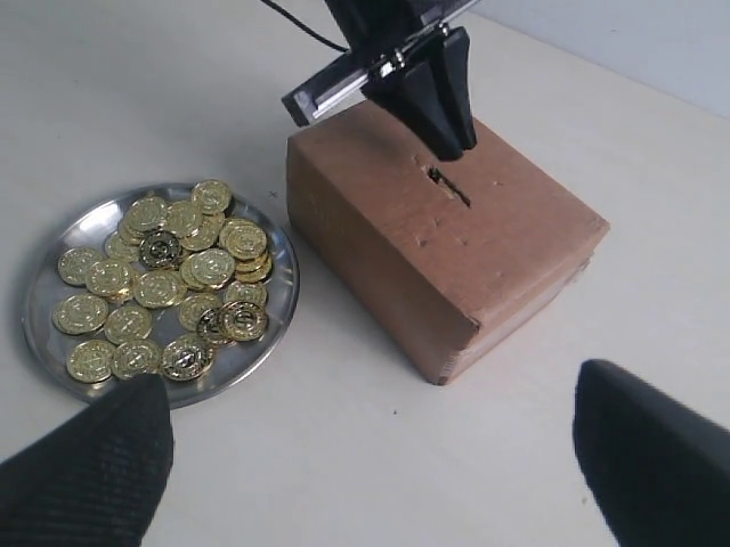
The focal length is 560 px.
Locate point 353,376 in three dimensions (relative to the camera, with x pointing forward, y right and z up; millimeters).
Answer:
(416, -7, -93)

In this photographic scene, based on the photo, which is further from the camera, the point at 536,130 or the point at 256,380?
the point at 536,130

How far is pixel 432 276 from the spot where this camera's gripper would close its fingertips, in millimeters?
229

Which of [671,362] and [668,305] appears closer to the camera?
[671,362]

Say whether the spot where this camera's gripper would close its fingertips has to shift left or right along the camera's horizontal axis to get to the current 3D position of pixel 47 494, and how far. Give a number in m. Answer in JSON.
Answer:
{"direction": "left", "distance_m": 0.045}

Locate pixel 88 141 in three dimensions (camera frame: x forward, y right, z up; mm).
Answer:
(528, -256, 102)

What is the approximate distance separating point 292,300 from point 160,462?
320mm

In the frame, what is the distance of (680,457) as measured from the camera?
0.276ft

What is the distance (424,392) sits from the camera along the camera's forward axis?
413mm

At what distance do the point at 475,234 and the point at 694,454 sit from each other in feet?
0.952

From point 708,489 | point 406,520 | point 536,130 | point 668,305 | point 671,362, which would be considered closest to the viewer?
point 708,489

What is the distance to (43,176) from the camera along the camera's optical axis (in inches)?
19.68

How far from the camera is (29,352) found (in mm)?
406

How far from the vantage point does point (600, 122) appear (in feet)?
1.997

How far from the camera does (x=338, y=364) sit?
0.420m

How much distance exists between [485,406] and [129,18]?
22.28 inches

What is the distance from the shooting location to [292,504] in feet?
1.189

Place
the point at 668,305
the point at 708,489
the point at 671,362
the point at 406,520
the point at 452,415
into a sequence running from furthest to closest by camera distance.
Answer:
the point at 668,305 > the point at 671,362 > the point at 452,415 > the point at 406,520 > the point at 708,489

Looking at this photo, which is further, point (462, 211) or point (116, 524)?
point (462, 211)

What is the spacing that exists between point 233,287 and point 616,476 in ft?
1.232

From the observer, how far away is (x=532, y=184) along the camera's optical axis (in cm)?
39.7

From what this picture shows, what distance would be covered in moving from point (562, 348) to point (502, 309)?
134 mm

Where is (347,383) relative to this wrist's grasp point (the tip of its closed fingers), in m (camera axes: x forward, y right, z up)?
(0.292, -0.013, -0.063)

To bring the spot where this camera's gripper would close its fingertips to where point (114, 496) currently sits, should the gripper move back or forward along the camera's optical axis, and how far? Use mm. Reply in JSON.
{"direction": "back", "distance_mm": 24}

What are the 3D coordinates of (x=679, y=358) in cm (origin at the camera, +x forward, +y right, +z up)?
(44.7, 24.9, -8.5)

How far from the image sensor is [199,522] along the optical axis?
352 millimetres

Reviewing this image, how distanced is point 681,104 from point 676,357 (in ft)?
1.093
